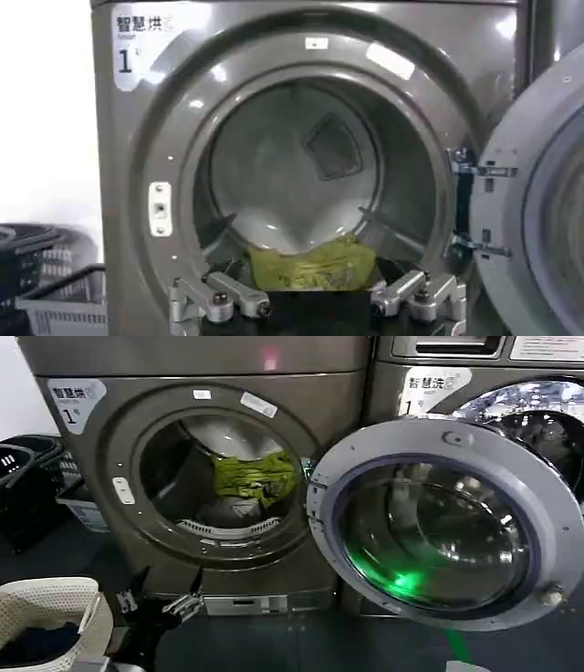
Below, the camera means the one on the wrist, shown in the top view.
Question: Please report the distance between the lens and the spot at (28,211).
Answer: approx. 3.6 cm

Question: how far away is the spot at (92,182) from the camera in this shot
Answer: approx. 3.6 cm

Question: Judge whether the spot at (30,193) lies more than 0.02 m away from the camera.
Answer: yes

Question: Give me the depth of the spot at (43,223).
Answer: approx. 3.6 cm

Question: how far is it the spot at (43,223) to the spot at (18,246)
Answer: approx. 0.7 cm

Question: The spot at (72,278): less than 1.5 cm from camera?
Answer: no

